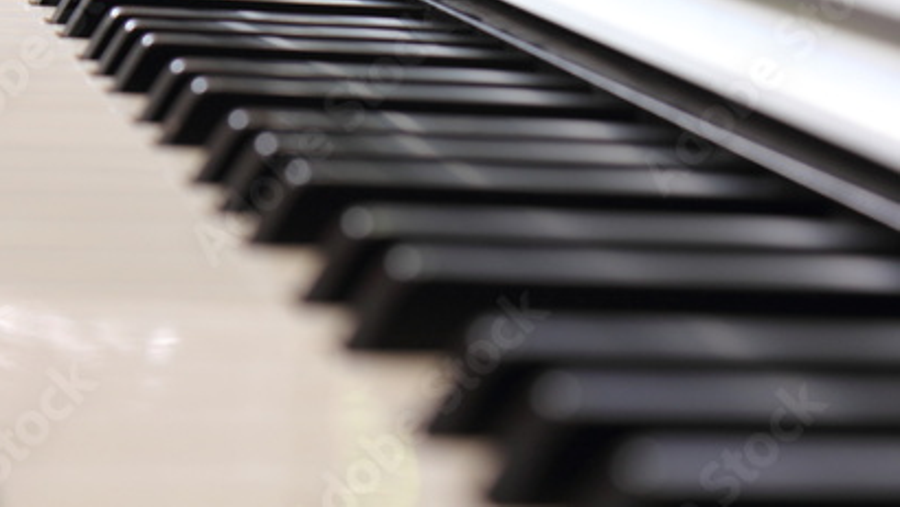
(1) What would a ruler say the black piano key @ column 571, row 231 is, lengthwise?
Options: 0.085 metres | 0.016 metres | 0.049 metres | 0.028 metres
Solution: 0.085 metres
